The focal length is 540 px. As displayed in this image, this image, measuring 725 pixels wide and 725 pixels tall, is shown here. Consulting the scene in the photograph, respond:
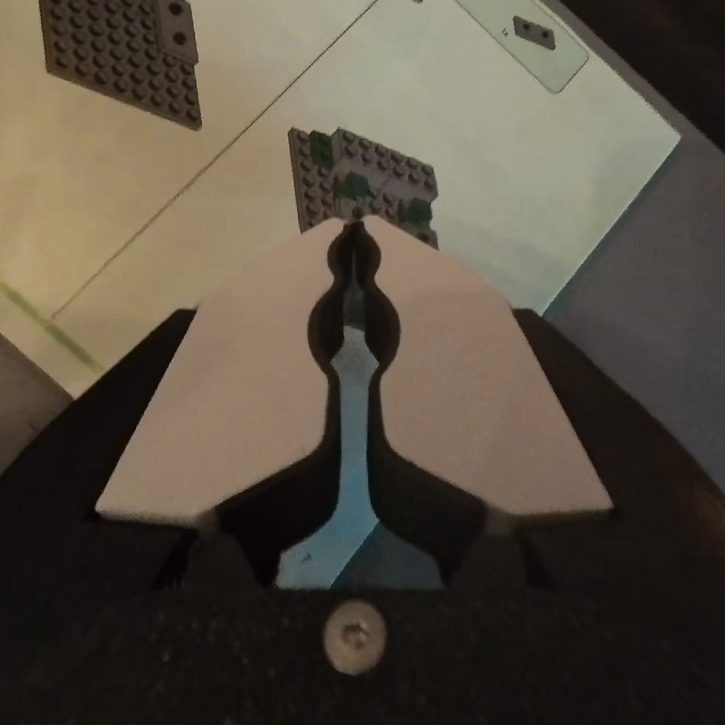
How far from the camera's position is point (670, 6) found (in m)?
0.163

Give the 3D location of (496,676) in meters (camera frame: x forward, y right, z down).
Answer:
(0.053, 0.012, 0.026)

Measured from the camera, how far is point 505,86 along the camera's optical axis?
0.504ft

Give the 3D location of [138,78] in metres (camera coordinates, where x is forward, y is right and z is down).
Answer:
(0.135, -0.061, -0.078)

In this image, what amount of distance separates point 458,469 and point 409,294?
0.037 m

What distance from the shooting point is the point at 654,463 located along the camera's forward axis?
2.91 inches

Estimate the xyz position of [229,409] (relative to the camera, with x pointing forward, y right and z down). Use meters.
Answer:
(0.079, -0.019, 0.006)

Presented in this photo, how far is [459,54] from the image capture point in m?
0.150

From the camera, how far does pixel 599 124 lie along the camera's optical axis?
15.9cm

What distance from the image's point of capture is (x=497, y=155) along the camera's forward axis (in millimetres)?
155

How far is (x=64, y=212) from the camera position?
135 mm

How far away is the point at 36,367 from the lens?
141 millimetres

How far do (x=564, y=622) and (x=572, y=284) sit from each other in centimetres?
12.5

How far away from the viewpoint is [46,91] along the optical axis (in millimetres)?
131
